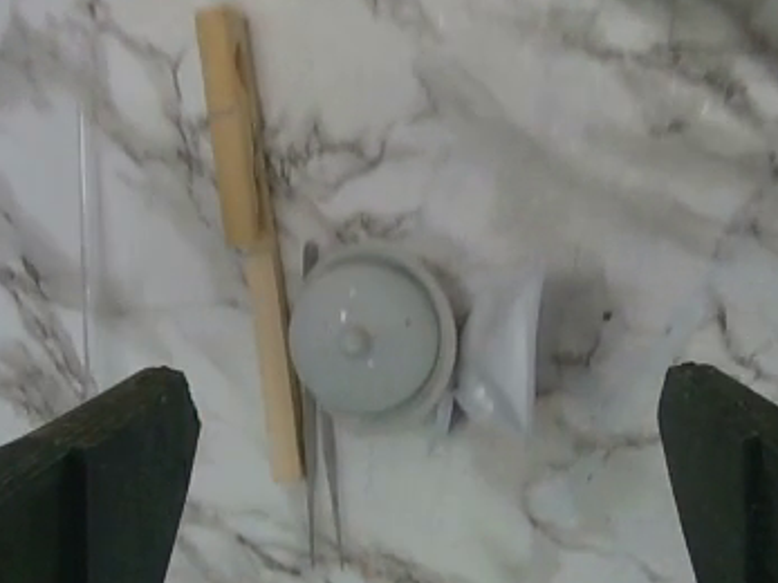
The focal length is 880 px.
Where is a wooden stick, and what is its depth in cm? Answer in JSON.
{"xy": [225, 54], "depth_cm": 31.7}
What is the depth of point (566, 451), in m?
0.303
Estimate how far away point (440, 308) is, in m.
0.297
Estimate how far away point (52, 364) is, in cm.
37.2
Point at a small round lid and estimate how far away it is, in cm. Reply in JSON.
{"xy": [364, 332], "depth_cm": 29.5}
